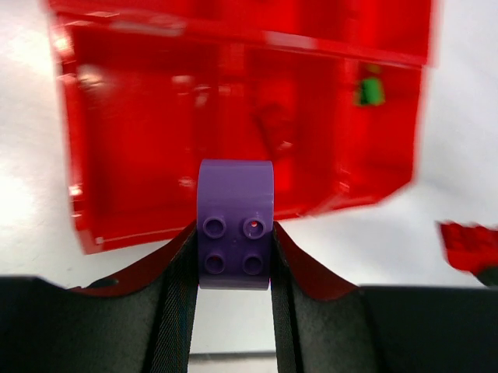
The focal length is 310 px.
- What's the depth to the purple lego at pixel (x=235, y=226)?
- 12.0 cm
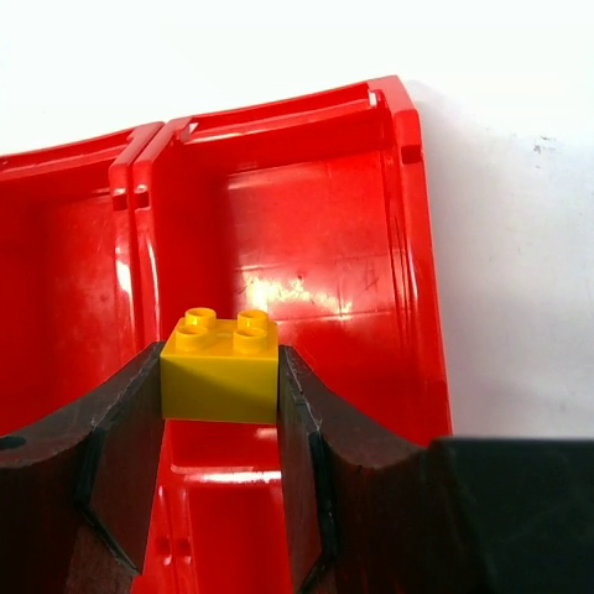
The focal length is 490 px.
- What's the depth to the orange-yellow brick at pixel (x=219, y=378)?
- 12.5 cm
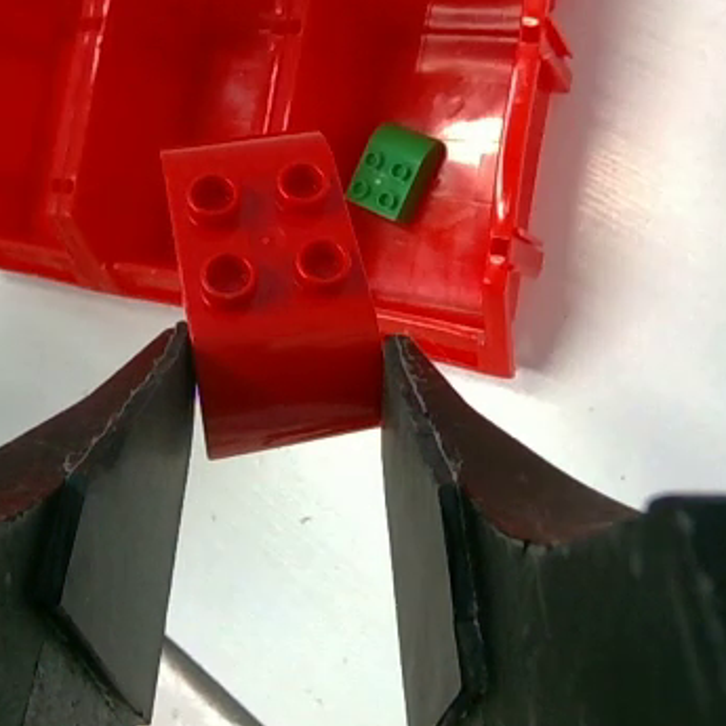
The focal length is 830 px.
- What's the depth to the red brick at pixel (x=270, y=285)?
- 14.7 cm
